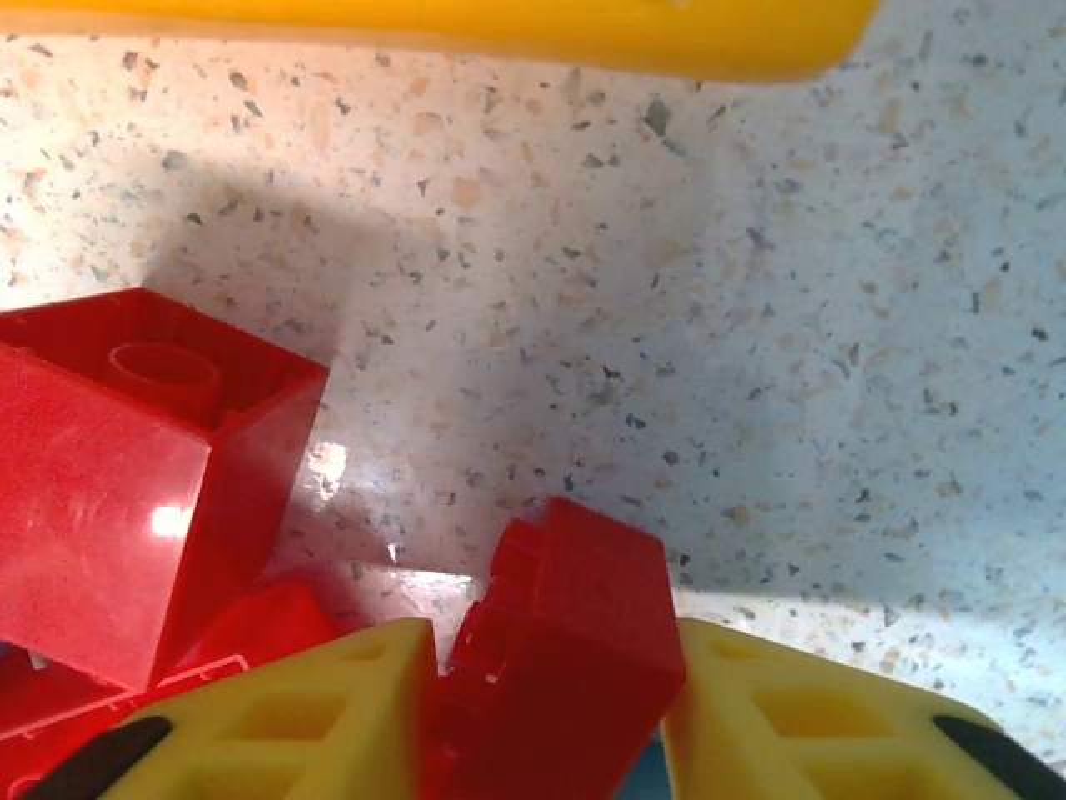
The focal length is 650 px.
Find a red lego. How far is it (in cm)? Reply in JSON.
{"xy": [157, 424], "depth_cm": 6.9}
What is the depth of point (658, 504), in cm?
10.1
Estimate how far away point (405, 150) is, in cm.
8.9
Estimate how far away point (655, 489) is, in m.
0.100
